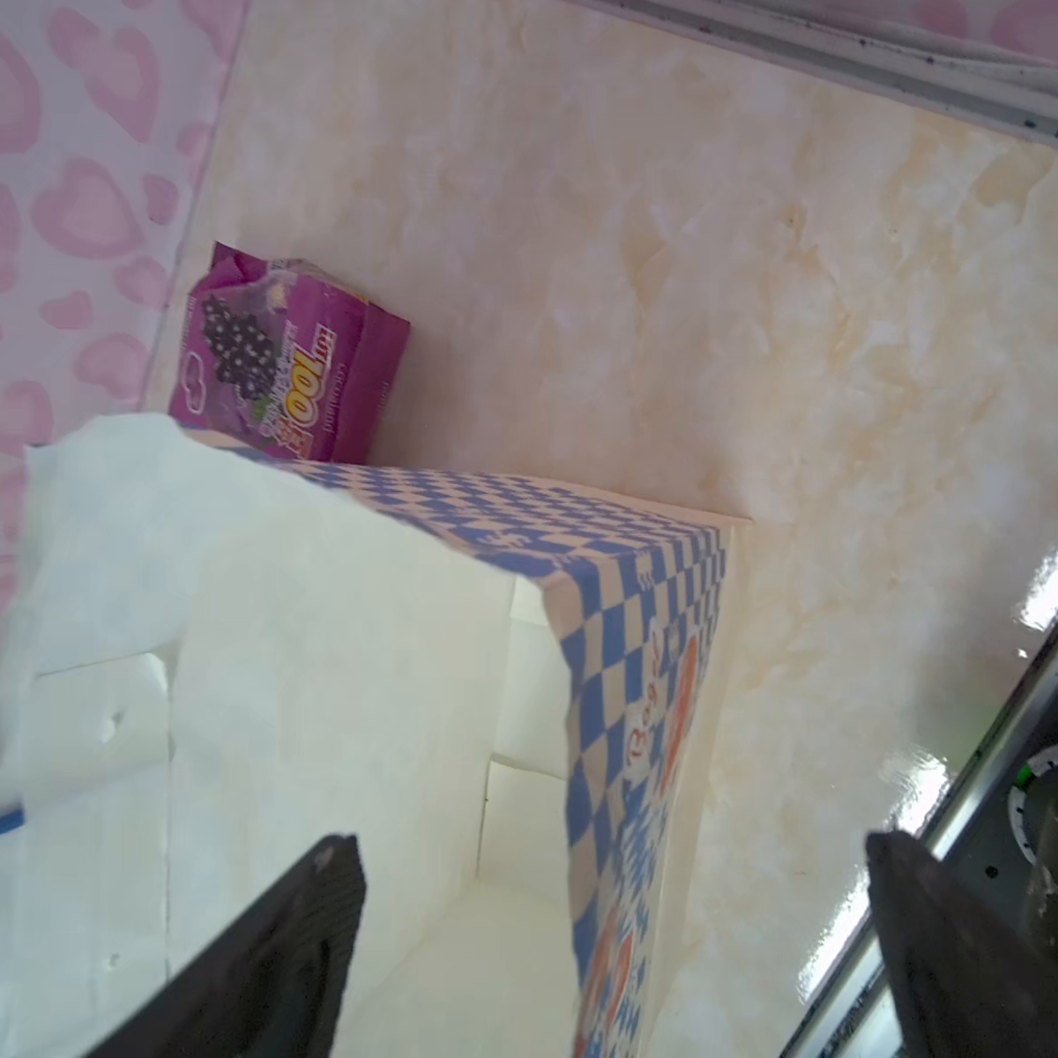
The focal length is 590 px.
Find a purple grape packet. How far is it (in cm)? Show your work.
Pixel: (281, 367)
Endpoints: (186, 324), (388, 393)
Size in pixels = √((388 − 186)² + (393 − 324)²) = 213 px
Actual size ≈ 14.4 cm
Depth = focal length × actual size ÷ size in pixels = 590 × 14.4 ÷ 213 = 39.9 cm
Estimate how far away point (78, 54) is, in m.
0.441
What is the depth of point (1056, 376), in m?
0.297
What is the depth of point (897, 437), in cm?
32.5
